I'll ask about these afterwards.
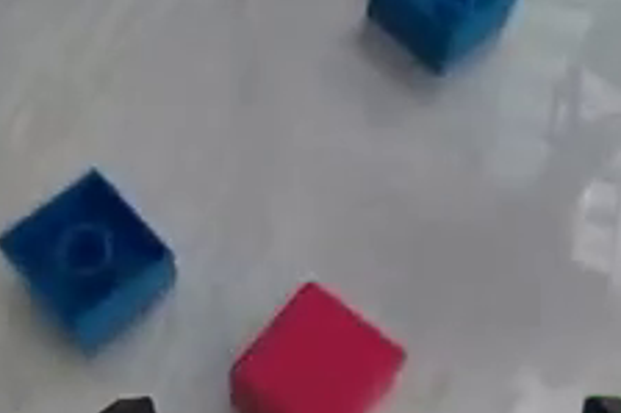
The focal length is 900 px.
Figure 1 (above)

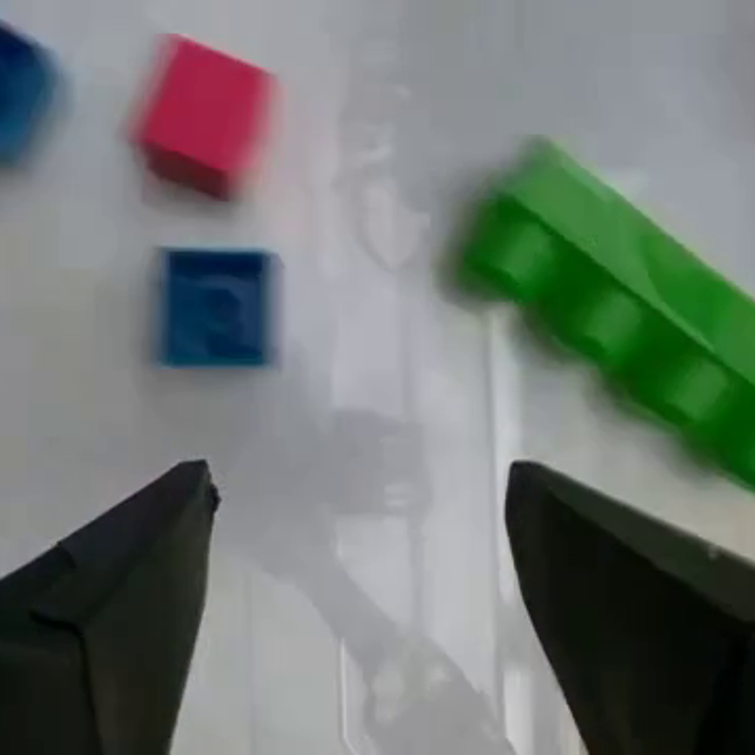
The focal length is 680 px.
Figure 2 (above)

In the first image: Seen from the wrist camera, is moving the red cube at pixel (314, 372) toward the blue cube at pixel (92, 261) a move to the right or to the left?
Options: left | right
left
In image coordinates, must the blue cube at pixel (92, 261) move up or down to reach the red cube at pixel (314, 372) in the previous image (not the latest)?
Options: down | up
down
